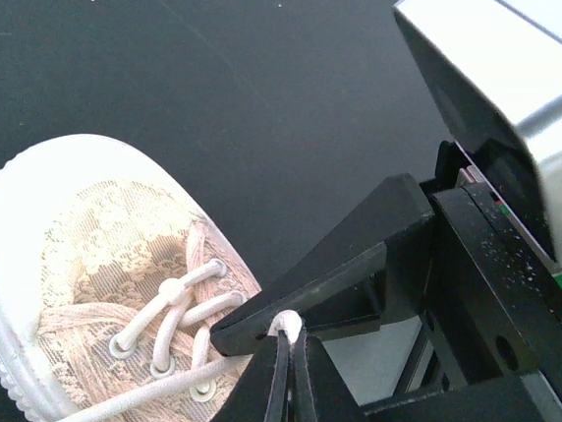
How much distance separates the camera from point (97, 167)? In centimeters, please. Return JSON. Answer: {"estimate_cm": 15.2}
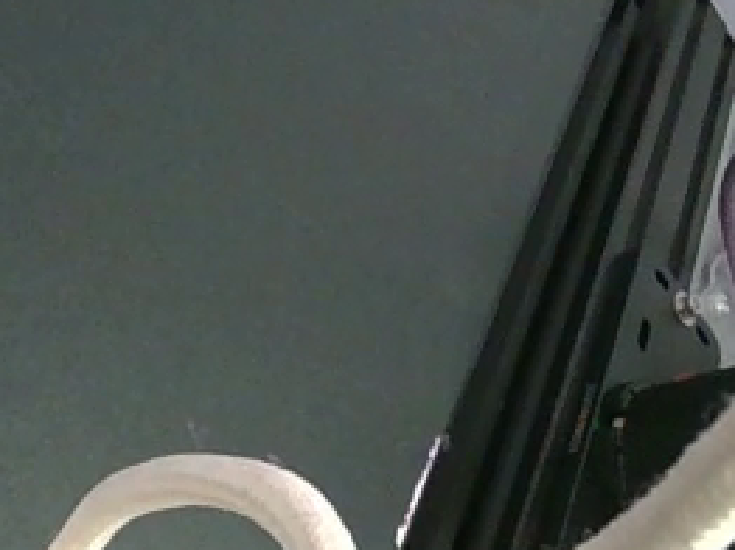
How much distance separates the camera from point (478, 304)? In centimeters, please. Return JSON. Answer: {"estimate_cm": 38.0}
